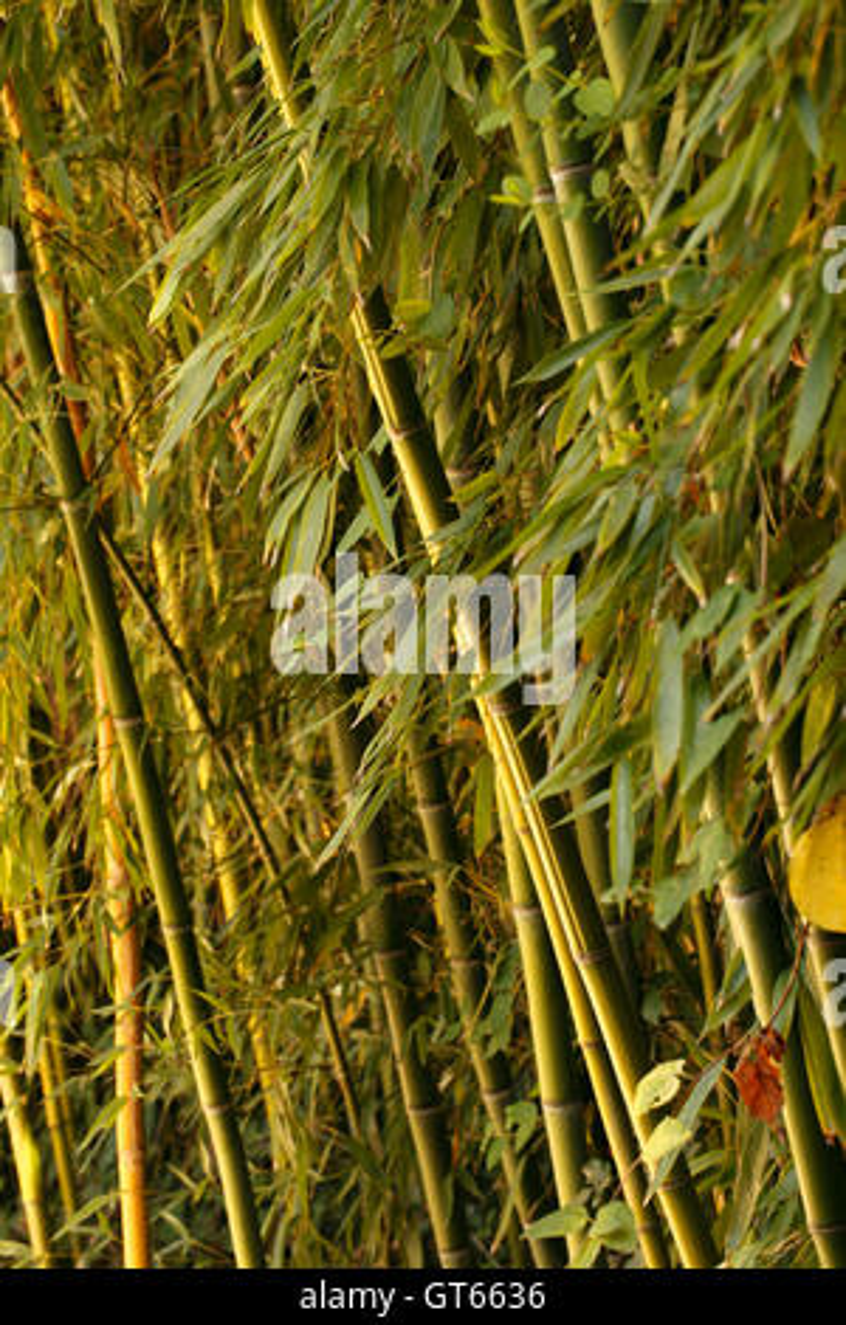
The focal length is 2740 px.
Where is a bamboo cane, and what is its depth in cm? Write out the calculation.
Pixel: (399, 1013)
Endpoints: (336, 714), (455, 1267)
Apparent size = sqrt((455 - 336)**2 + (1267 - 714)**2) = 566 px
Real size ~ 67.2 cm
Distance from the camera = focal length * real size / apparent size = 2740 * 67.2 / 566 = 325.3 cm
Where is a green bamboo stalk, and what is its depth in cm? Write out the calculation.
Pixel: (520, 776)
Endpoints: (359, 303), (697, 1258)
Apparent size = sqrt((697 - 359)**2 + (1258 - 303)**2) = 1013 px
Real size ~ 97.1 cm
Distance from the camera = focal length * real size / apparent size = 2740 * 97.1 / 1013 = 262.6 cm
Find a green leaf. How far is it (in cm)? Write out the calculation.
Pixel: (376, 500)
Endpoints: (359, 455), (396, 553)
Apparent size = sqrt((396 - 359)**2 + (553 - 455)**2) = 105 px
Real size ~ 10.1 cm
Distance from the camera = focal length * real size / apparent size = 2740 * 10.1 / 105 = 263.6 cm
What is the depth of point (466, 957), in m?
3.33
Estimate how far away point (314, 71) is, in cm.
258.4
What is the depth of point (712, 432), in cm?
210.9
